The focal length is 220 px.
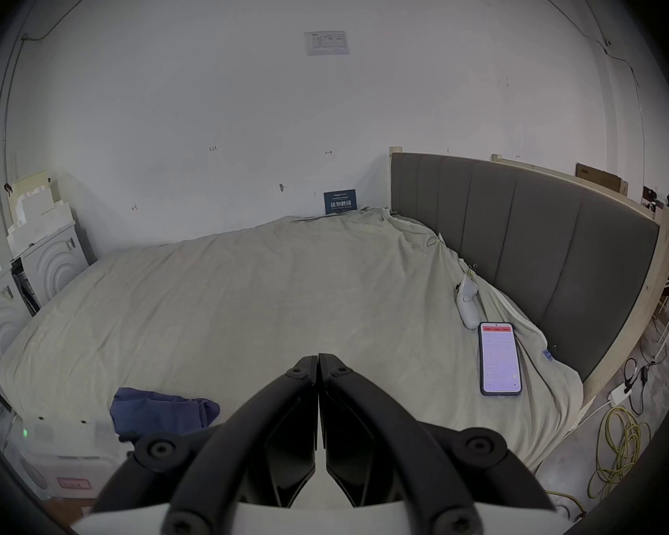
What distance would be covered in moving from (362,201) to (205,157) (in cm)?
90.8

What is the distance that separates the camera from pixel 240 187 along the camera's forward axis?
107.7 cm

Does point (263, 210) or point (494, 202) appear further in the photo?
point (263, 210)

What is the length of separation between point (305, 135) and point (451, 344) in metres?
1.10

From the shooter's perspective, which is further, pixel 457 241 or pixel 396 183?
pixel 396 183

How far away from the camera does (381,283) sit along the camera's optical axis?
0.56m

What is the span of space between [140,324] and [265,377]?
0.43m

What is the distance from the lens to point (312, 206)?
1193 millimetres

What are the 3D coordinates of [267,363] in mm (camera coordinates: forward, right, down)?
(384, -124, 182)

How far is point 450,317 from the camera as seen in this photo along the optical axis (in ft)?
1.41

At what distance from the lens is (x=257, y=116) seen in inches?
36.11

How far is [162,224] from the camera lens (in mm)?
1077

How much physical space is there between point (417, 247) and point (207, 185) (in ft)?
3.56

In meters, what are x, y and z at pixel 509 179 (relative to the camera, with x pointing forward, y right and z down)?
(0.366, 0.386, -0.186)

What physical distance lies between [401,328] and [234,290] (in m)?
0.45

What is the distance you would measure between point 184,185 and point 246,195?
38.0cm

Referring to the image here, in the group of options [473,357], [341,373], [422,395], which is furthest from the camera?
[473,357]

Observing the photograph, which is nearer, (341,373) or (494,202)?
(341,373)

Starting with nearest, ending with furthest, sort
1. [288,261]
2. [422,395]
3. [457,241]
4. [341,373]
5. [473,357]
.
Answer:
[341,373]
[422,395]
[473,357]
[457,241]
[288,261]

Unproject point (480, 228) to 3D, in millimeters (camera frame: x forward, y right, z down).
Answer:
(491, 375, -97)

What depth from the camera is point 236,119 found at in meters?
0.90

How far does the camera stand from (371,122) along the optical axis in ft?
3.34

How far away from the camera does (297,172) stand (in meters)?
1.09
